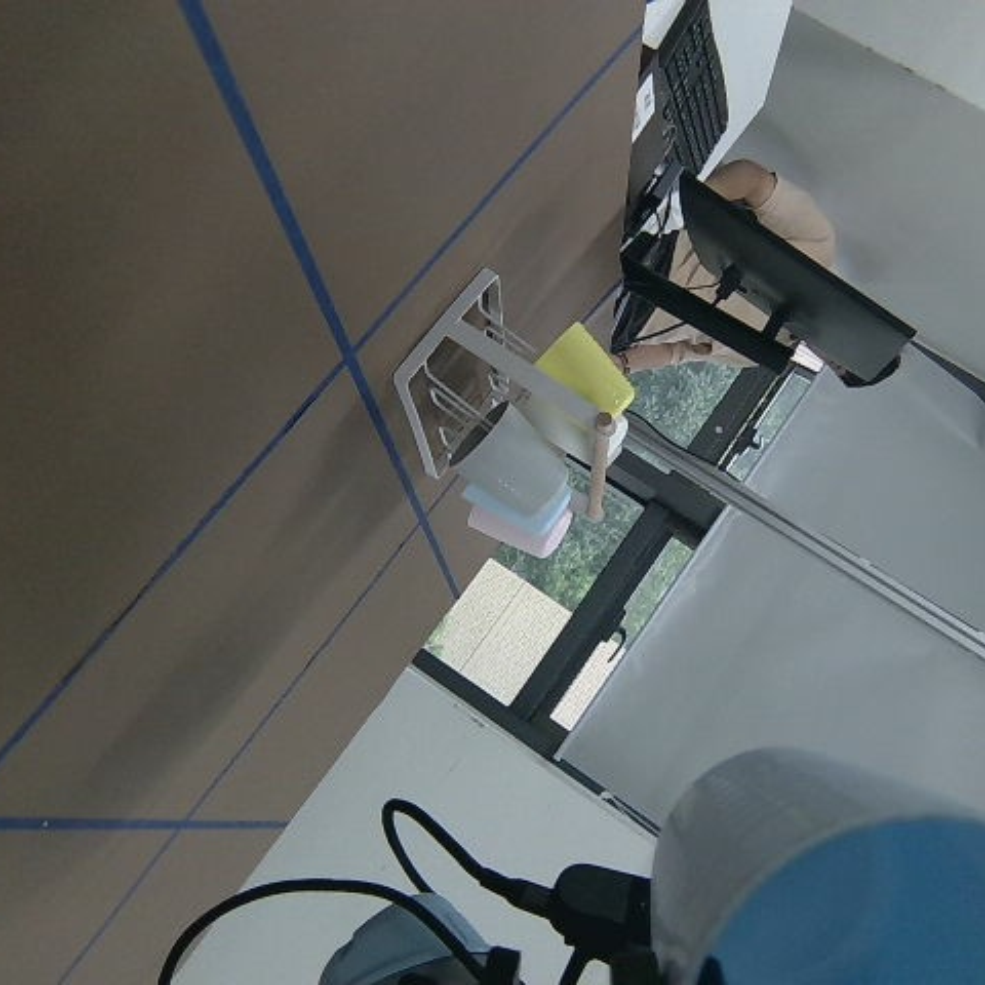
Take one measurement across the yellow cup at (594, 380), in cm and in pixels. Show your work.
Actual size ≈ 8.3 cm
Edge pixels: (555, 341), (623, 409)
Apparent size = √((623 - 555)² + (409 - 341)²) = 96 px
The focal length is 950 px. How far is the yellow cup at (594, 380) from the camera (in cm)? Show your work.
Depth = focal length × actual size / apparent size = 950 × 8.3 / 96 = 82.1 cm
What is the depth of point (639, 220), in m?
1.34
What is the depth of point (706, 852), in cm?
22.7
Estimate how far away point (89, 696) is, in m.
0.65
